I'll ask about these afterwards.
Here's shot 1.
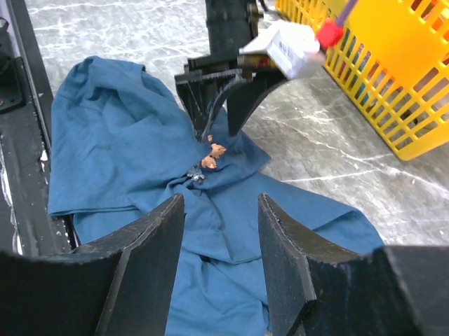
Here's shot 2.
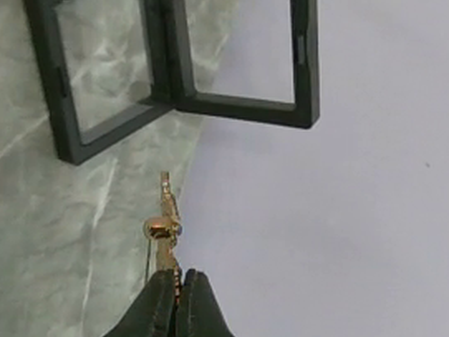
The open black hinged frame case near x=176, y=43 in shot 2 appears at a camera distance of 288 mm.
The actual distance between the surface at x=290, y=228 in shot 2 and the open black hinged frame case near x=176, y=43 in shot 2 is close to 125 mm.
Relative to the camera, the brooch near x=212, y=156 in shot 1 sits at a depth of 386 mm.
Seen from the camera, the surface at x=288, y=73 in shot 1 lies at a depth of 250 mm.
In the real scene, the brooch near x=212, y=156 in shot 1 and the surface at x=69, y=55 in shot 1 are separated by 362 mm, point to point.
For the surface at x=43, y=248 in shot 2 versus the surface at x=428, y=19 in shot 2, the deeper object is the surface at x=428, y=19 in shot 2.
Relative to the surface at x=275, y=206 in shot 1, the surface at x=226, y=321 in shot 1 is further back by 198 mm.
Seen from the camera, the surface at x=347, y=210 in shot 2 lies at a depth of 344 mm.
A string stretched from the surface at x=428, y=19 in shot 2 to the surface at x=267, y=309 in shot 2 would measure 176 mm.
